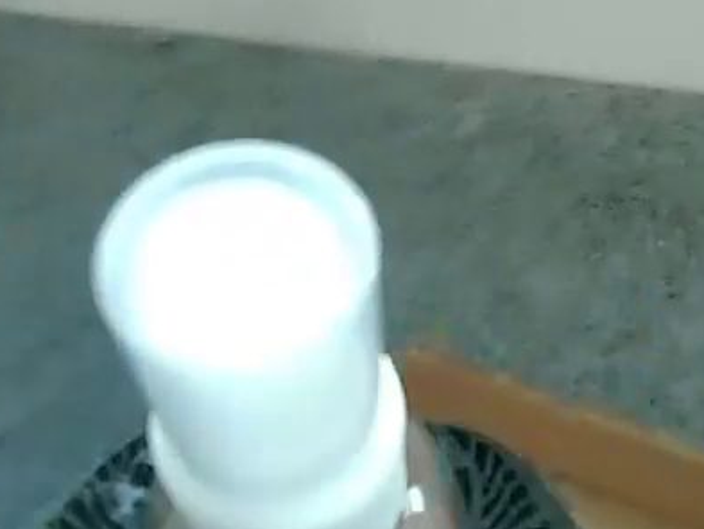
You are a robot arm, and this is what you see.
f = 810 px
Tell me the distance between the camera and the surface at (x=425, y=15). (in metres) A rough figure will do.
0.35 m
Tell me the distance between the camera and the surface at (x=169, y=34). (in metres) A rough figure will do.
0.39 m
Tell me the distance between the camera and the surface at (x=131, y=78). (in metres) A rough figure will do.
0.38 m
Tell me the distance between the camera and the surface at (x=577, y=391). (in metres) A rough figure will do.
0.27 m
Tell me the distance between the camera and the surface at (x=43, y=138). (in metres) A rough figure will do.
0.36 m
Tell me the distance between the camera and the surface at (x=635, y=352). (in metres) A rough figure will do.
0.28 m
